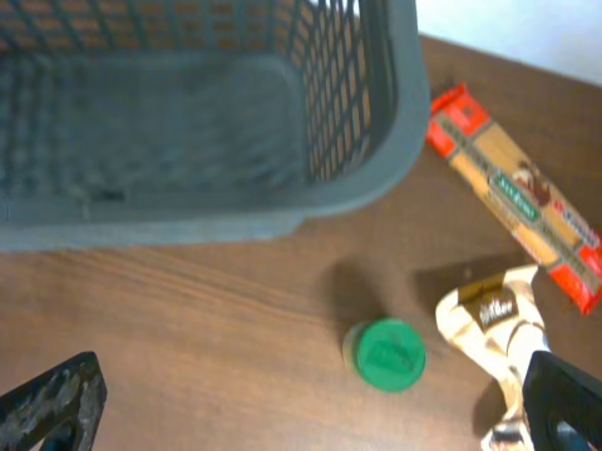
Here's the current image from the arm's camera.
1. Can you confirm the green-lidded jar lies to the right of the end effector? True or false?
true
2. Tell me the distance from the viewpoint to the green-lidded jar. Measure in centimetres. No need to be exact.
38 cm
